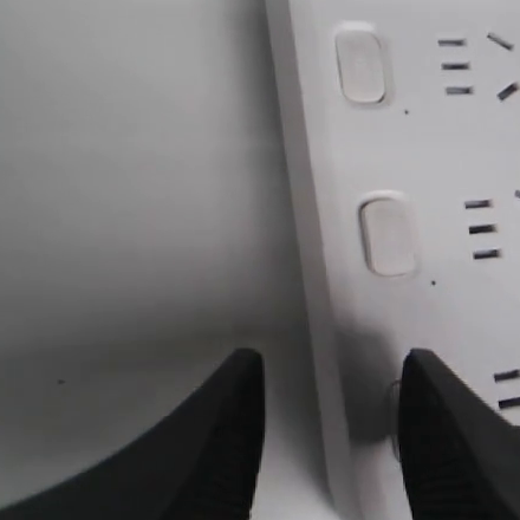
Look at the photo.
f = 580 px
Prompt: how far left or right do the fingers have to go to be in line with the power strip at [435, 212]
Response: Measured sideways from the fingers, the position of the power strip at [435, 212] is 2.5 cm to the right.

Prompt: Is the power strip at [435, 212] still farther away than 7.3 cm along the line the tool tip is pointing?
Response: no

